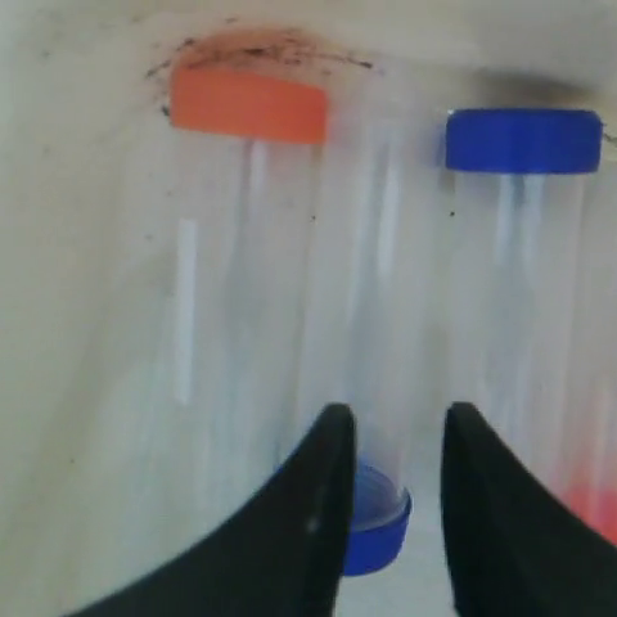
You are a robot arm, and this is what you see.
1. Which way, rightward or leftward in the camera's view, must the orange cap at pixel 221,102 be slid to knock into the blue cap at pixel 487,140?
rightward
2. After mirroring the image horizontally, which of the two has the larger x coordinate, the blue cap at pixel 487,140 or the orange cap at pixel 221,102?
the orange cap
